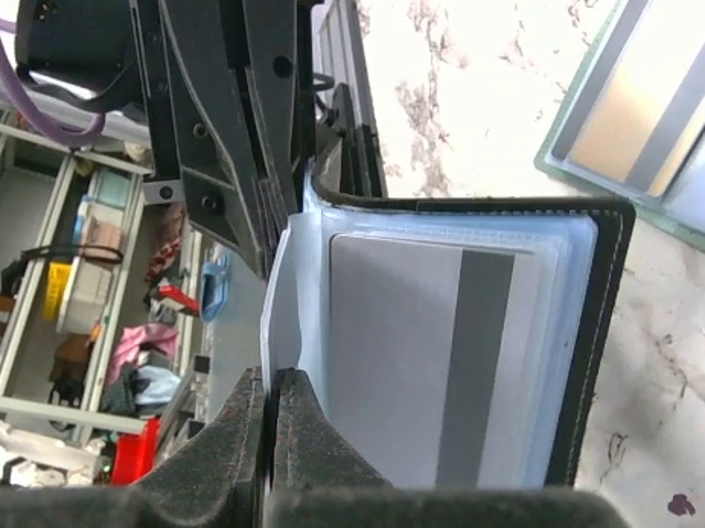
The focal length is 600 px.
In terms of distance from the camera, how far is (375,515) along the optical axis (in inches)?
1.26

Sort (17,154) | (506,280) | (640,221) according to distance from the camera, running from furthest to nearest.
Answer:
(17,154)
(640,221)
(506,280)

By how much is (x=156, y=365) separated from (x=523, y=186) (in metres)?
2.100

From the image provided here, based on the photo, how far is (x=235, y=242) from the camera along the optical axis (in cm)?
23.3

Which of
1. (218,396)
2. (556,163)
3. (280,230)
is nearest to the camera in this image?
(280,230)

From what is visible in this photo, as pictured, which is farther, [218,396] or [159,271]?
[159,271]

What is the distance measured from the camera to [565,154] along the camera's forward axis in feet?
0.954

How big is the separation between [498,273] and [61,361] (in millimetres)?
2522

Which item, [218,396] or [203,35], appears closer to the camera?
[203,35]

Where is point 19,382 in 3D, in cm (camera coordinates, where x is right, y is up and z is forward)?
(-129.3, -45.8, 218.4)

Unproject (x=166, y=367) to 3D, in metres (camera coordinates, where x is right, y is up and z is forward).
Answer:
(-0.717, -0.399, 2.236)

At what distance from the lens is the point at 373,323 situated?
170 mm

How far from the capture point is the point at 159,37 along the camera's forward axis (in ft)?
0.761

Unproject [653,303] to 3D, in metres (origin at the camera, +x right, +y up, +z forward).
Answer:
(0.119, -0.016, 0.245)

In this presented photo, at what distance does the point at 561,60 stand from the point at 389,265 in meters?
0.231

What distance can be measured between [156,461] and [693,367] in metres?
1.007

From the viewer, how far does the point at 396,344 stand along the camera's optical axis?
0.169 meters

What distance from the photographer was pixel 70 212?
2.655 m

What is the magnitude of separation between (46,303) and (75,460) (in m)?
1.477

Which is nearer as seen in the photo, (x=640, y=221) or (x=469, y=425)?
(x=469, y=425)

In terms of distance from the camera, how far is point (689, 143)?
0.236 metres

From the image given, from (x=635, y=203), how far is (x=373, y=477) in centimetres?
21.0

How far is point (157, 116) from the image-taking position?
250mm
